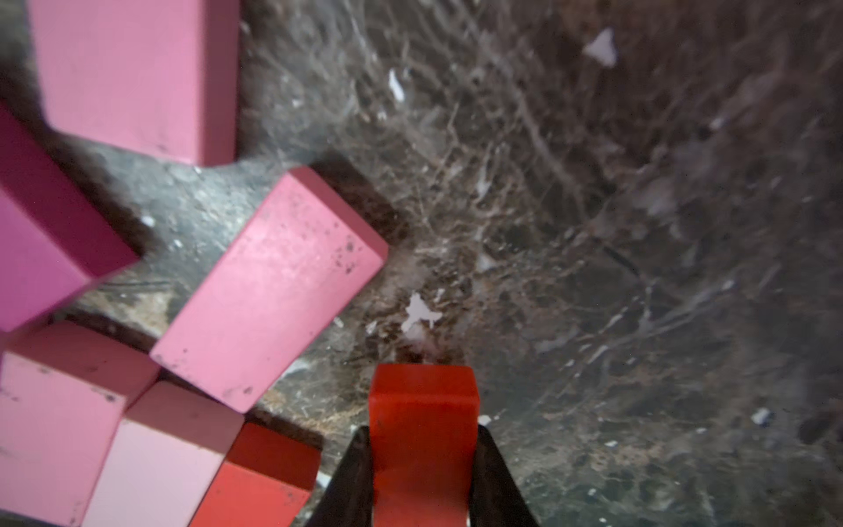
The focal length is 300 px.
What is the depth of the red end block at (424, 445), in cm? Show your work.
Real size ≈ 2.8 cm
Opposite edges: (371, 445), (475, 445)
Apparent size = 475 − 371 = 104 px
Depth = focal length × real size ÷ apparent size = 300 × 2.8 ÷ 104 = 8.1 cm
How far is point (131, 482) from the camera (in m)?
0.093
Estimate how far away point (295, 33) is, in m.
0.067
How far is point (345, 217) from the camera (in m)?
0.071
